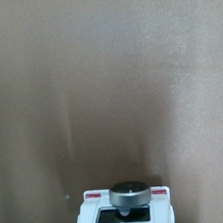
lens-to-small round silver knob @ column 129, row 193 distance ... 14.4 centimetres
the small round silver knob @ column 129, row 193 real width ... 2.2 centimetres
